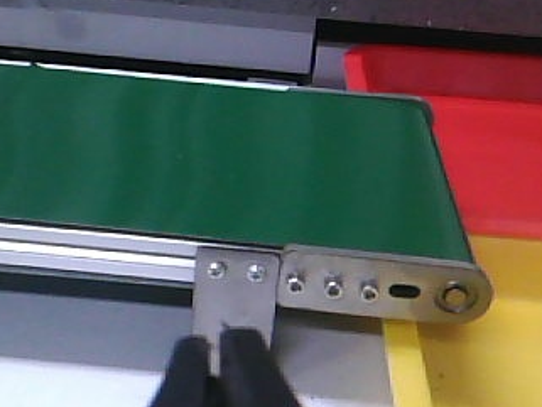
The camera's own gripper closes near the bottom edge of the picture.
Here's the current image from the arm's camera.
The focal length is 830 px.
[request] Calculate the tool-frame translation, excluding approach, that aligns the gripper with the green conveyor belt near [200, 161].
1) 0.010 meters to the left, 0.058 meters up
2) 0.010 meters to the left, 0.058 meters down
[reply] 2
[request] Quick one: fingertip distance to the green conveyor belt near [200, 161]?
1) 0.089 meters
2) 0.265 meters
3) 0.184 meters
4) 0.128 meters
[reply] 2
